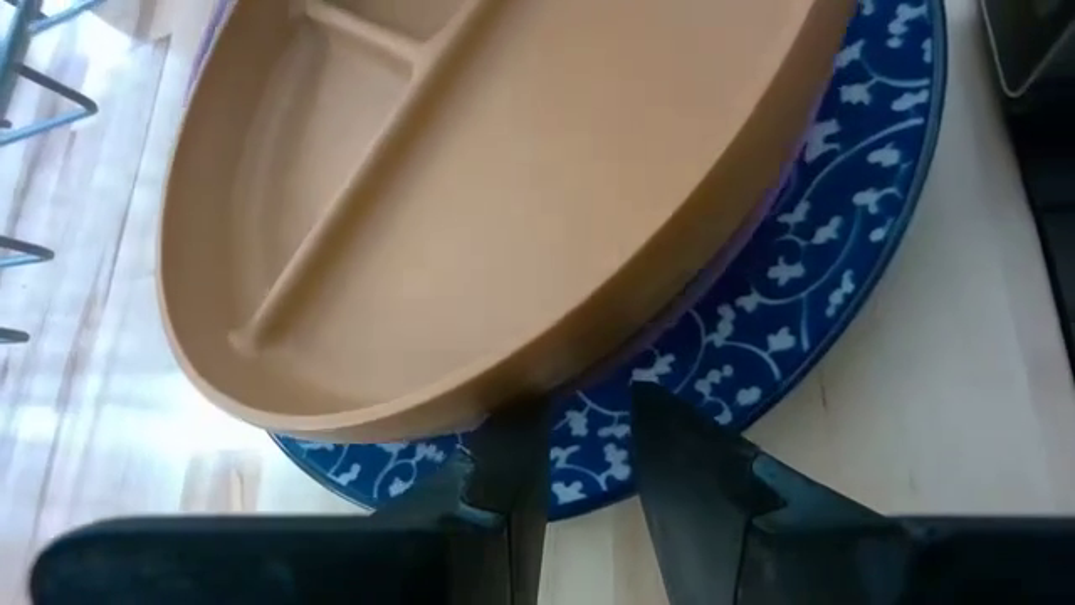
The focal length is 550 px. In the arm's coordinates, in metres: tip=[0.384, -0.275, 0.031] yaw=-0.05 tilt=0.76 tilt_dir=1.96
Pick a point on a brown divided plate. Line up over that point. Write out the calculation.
Brown divided plate: pixel (472, 168)
Where the gripper would land: (592, 403)
Error right in the picture ≈ -0.025 m
Error up in the picture ≈ 0.055 m
Picture right, in the arm's axes = (cos(yaw), sin(yaw)) = (cos(-0.05), sin(-0.05)) = (0.999, -0.050)
Picture up, in the arm's axes = (-sin(yaw), cos(yaw)) = (0.050, 0.999)
Move = error right × picture right + error up × picture up = -0.025 × (0.999, -0.050) + 0.055 × (0.050, 0.999) = (-0.022, 0.056) m
New position = tip + move = (0.384, -0.275) + (-0.022, 0.056) = (0.362, -0.219) m
Distance to move = √((-0.022)² + 0.056²) = 0.060 m
Lined up to begin with (within 0.02 m)? 0.060 ≥ 0.02, so no
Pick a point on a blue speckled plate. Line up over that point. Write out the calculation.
Blue speckled plate: pixel (733, 353)
Where the gripper would land: (592, 403)
Error right in the picture ≈ 0.027 m
Error up in the picture ≈ 0.009 m
Picture right, in the arm's axes = (cos(yaw), sin(yaw)) = (cos(-0.05), sin(-0.05)) = (0.999, -0.050)
Picture up, in the arm's axes = (-sin(yaw), cos(yaw)) = (0.050, 0.999)
Move = error right × picture right + error up × picture up = 0.027 × (0.999, -0.050) + 0.009 × (0.050, 0.999) = (0.027, 0.008) m
New position = tip + move = (0.384, -0.275) + (0.027, 0.008) = (0.411, -0.267) m
Distance to move = √(0.027² + 0.008²) = 0.028 m
Lined up to begin with (within 0.02 m)? 0.028 ≥ 0.02, so no
